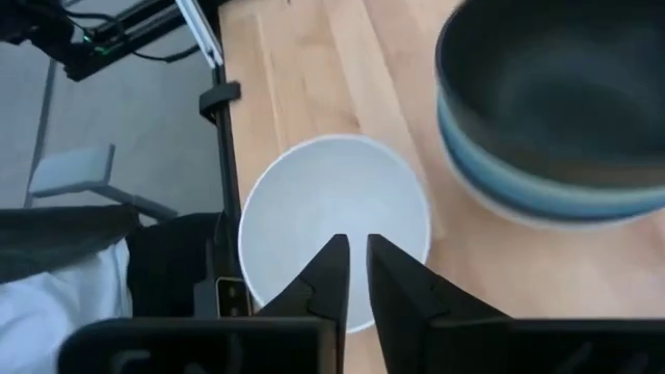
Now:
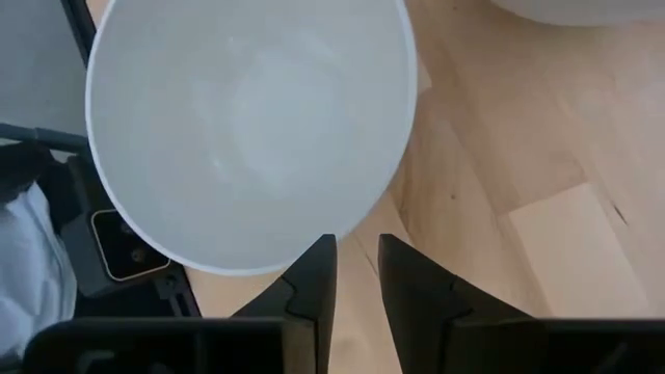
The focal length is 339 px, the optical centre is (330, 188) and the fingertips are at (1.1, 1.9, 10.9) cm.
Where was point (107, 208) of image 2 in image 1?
[230, 276]
